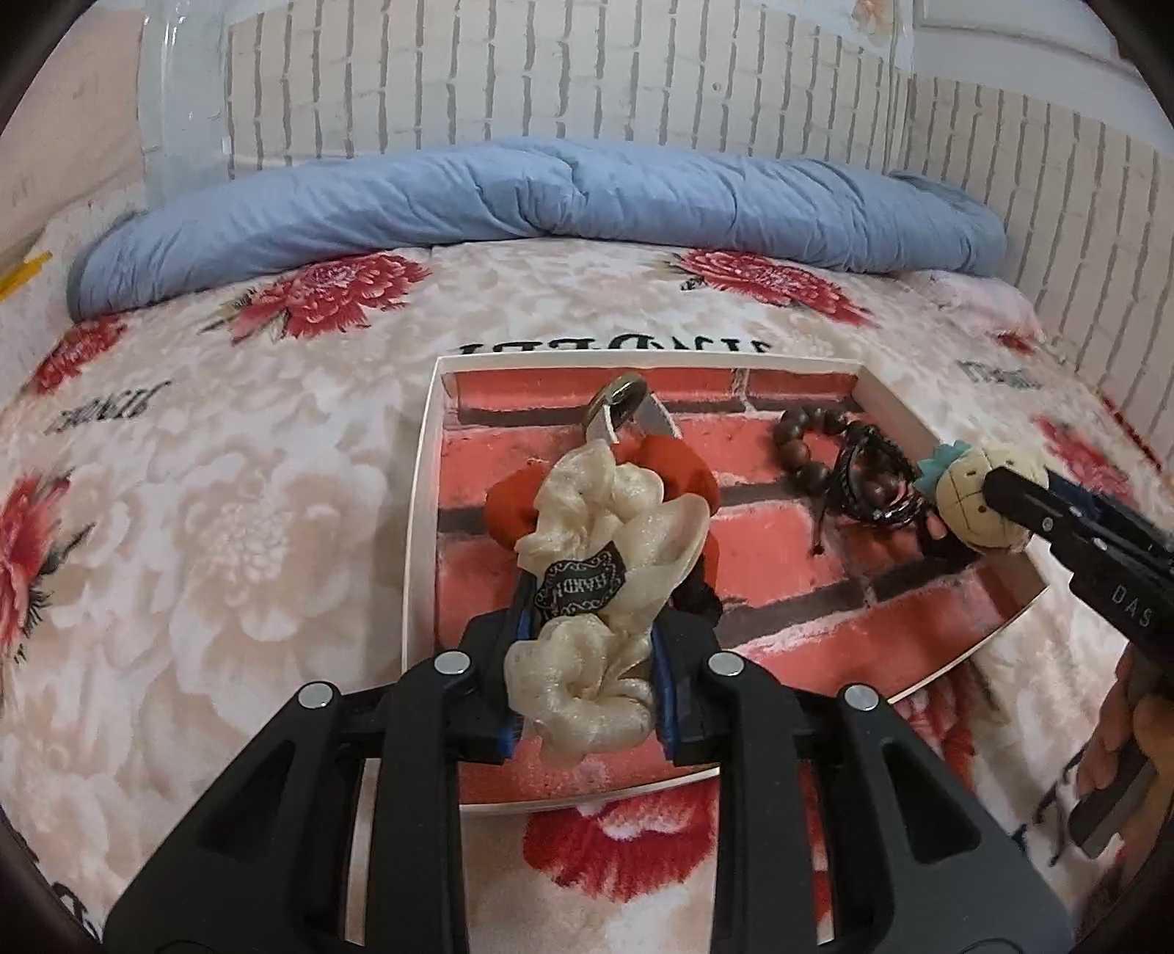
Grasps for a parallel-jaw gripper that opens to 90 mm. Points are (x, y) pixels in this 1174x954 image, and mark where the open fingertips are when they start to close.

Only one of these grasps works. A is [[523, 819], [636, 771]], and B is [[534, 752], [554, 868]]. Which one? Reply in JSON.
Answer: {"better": "B", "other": "finger_hits_object"}

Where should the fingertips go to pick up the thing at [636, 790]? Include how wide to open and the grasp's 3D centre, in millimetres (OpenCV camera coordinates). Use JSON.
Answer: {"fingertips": [[578, 769], [592, 840]], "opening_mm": 26, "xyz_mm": [-1, 107, 115]}

